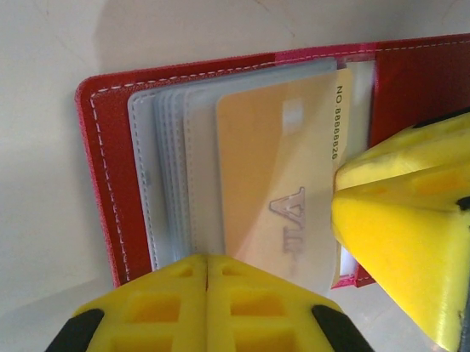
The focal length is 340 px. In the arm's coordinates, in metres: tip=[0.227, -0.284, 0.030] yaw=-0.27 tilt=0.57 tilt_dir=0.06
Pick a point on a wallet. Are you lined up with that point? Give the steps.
Wallet: pixel (104, 199)
Going straight down, the gripper lands at: (184, 248)
Gap right in the picture: about -0.024 m
Gap up in the picture: about 0.024 m
Picture right, in the arm's axes = (cos(yaw), sin(yaw)) = (cos(-0.27), sin(-0.27)) = (0.964, -0.267)
Picture up, in the arm's axes = (-sin(yaw), cos(yaw)) = (0.267, 0.964)
Move = gap right * picture right + gap up * picture up = -0.024 * (0.964, -0.267) + 0.024 * (0.267, 0.964) = (-0.017, 0.030) m
Goal = tip + move = (0.227, -0.284) + (-0.017, 0.030) = (0.210, -0.254) m
Distance to move = sqrt((-0.017)^2 + 0.030^2) = 0.034 m
Lined up (within 0.02 m)? 0.034 >= 0.02, so no
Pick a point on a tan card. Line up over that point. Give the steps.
Tan card: pixel (270, 173)
Going straight down, the gripper lands at: (184, 248)
Gap right in the picture: about 0.022 m
Gap up in the picture: about 0.024 m
Picture right, in the arm's axes = (cos(yaw), sin(yaw)) = (cos(-0.27), sin(-0.27)) = (0.964, -0.267)
Picture up, in the arm's axes = (-sin(yaw), cos(yaw)) = (0.267, 0.964)
Move = gap right * picture right + gap up * picture up = 0.022 * (0.964, -0.267) + 0.024 * (0.267, 0.964) = (0.028, 0.017) m
Goal = tip + move = (0.227, -0.284) + (0.028, 0.017) = (0.255, -0.267) m
Distance to move = sqrt(0.028^2 + 0.017^2) = 0.033 m
Lined up before moving (within 0.02 m)? 0.033 >= 0.02, so no
